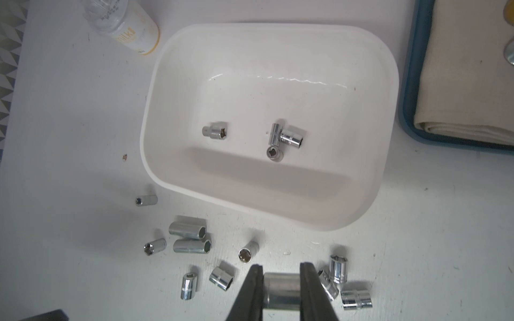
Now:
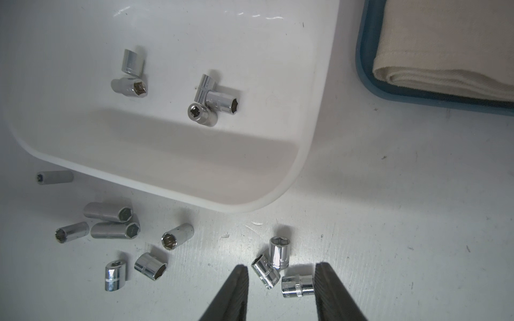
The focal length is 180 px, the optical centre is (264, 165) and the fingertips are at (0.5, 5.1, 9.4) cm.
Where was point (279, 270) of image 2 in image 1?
[338, 284]
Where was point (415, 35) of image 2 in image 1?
[447, 99]
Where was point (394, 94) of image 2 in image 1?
[432, 140]
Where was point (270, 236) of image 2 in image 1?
[328, 255]
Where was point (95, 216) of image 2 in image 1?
[178, 233]
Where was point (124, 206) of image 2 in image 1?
[202, 226]
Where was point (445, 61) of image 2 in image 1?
[474, 119]
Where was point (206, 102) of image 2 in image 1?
[278, 143]
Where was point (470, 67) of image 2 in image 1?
[494, 124]
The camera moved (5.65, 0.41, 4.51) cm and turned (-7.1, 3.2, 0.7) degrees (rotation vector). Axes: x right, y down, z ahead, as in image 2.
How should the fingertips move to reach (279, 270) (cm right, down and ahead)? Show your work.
Match in image 1: (338, 284)
Lens distortion: small
With the camera's turn undone = (338, 284) rotated by (7.1, -3.2, -0.7) degrees = (323, 252)
Shift in x = 323 − 279 = 44 px
Pixels from centre = 323 − 264 = 59 px
Depth = (focal length × move right − pixels from centre × move ahead) / shift = (180 × 5.65 − 59 × 4.51) / 44 = (1017 − 266.09) / 44 = 750.91 / 44 = 17.1 cm
Right of the camera ≈ 1.4 cm
Down from the camera ≈ 9.3 cm
From the fingertips = (right, down, depth) − fingertips = (1.4, 9.3, 17.1) − (0.5, 5.1, 9.4) = (0.9, 4.2, 7.7) cm
Would closing now pinch that exact spot? no
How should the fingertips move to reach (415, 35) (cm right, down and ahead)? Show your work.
Match in image 1: (447, 99)
Lens distortion: small
With the camera's turn undone = (447, 99) rotated by (7.1, -3.2, -0.7) degrees = (436, 75)
Shift in y = 75 − 35 = 40 px
Pixels from centre = 75 − 165 = -90 px
Depth = (focal length × move down − pixels from centre × move ahead) / shift = (180 × 0.41 − (-90) × 4.51) / 40 = (73.8 − (-405.9)) / 40 = 479.7 / 40 = 12.0 cm
Right of the camera ≈ 10.1 cm
Down from the camera ≈ -8.2 cm
From the fingertips = (right, down, depth) − fingertips = (10.1, -8.2, 12.0) − (0.5, 5.1, 9.4) = (9.6, -13.3, 2.6) cm
Would closing now pinch that exact spot? no
